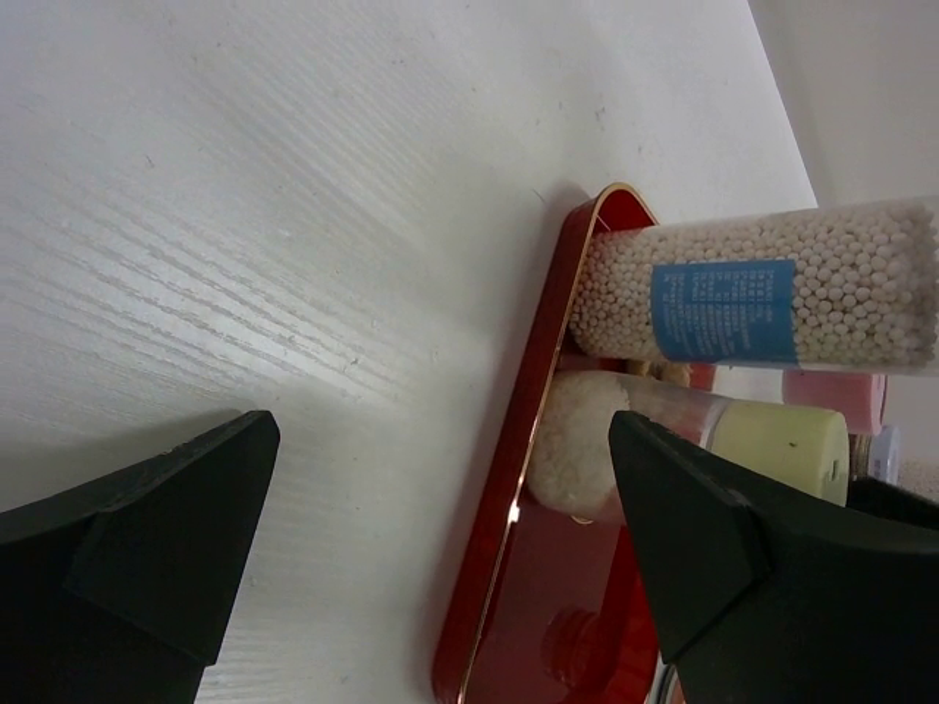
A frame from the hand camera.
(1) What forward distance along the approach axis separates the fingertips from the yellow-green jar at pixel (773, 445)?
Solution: 1.1 centimeters
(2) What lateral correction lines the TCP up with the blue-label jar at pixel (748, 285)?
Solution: right: 10.6 centimeters
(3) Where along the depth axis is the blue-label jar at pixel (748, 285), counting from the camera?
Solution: 19.8 centimeters
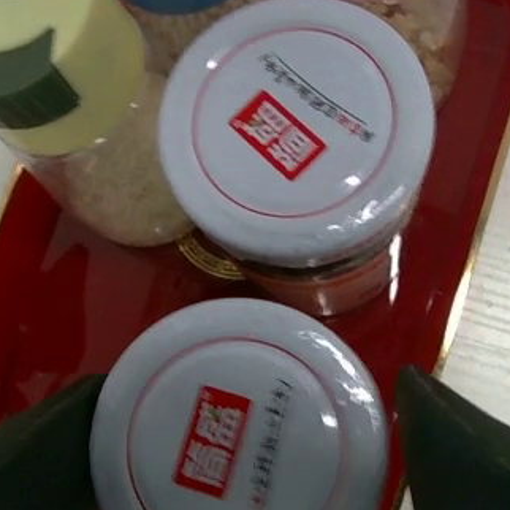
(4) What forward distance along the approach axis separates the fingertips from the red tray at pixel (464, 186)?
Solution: 9.4 centimeters
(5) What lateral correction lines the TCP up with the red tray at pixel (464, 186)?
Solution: right: 7.4 centimeters
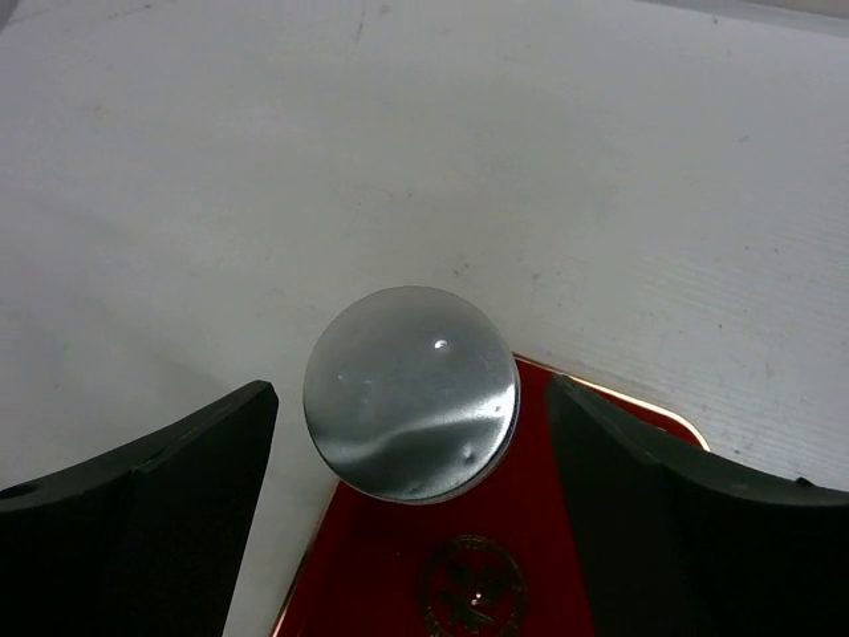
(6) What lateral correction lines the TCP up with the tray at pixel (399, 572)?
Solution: left: 0.9 centimeters
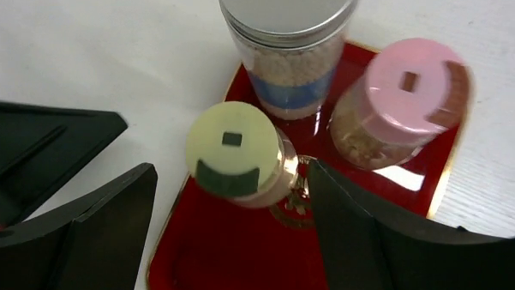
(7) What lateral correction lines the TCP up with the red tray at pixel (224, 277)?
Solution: left: 0.9 centimeters
